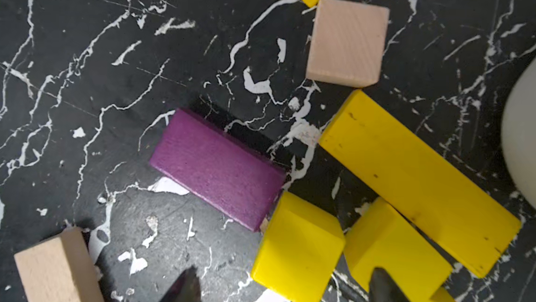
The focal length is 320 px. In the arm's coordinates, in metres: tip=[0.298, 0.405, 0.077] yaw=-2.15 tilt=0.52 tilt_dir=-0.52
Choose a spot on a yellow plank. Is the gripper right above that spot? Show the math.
Yellow plank: pixel (304, 241)
Where the gripper would land: (290, 245)
Error right in the picture ≈ 0.005 m
Error up in the picture ≈ 0.002 m
Picture right, in the arm's axes = (cos(yaw), sin(yaw)) = (cos(-2.15), sin(-2.15)) = (-0.547, -0.837)
Picture up, in the arm's axes = (-sin(yaw), cos(yaw)) = (0.837, -0.547)
Move = error right × picture right + error up × picture up = 0.005 × (-0.547, -0.837) + 0.002 × (0.837, -0.547) = (-0.001, -0.005) m
Goal = tip + move = (0.298, 0.405) + (-0.001, -0.005) = (0.297, 0.400) m
Distance to move = √((-0.001)² + (-0.005)²) = 0.005 m
Lined up (within 0.02 m)? 0.005 < 0.02, so yes
